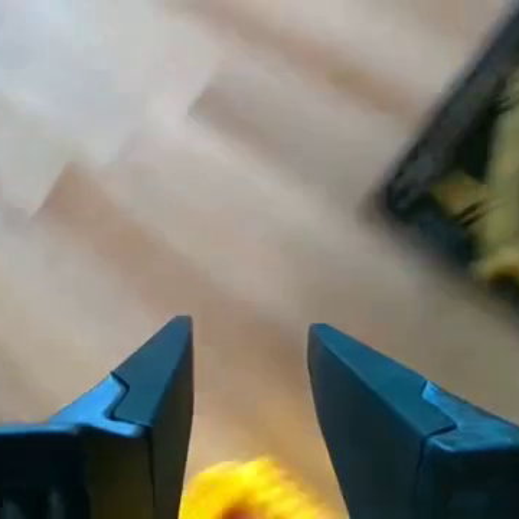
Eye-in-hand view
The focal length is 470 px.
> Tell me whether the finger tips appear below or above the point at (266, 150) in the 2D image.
In the 2D image, the finger tips are below the point at (266, 150).
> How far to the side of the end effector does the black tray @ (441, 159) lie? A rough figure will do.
3in right, approximately.
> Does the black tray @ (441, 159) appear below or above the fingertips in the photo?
The black tray @ (441, 159) appears above the fingertips in the photo.
